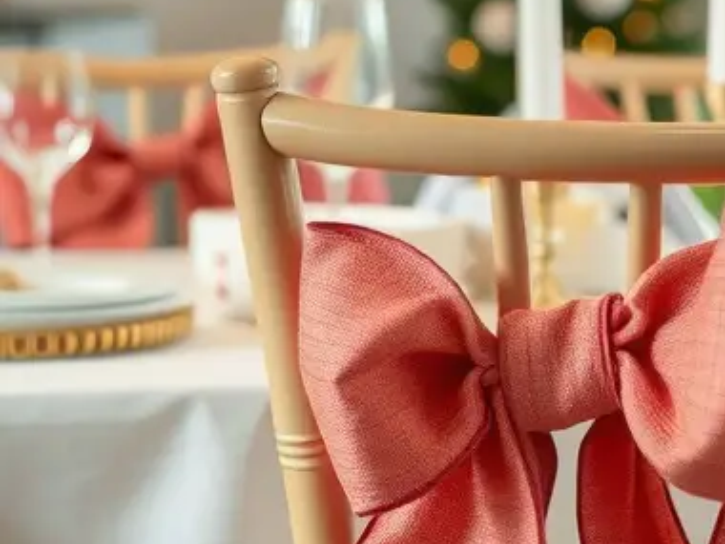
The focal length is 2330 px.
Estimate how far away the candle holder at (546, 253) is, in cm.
152.5
